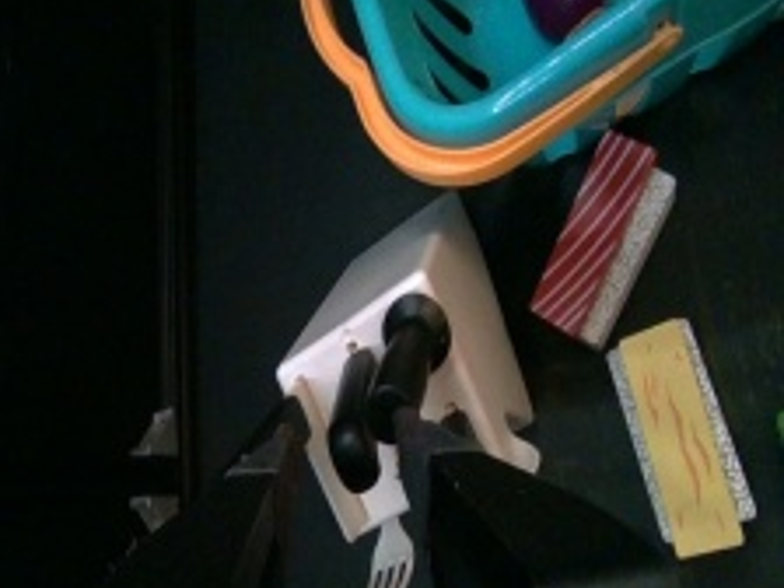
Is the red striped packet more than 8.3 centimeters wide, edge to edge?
Nope
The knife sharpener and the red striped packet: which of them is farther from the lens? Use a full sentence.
In terms of distance to the camera, between the knife sharpener and the red striped packet the larger belongs to the red striped packet.
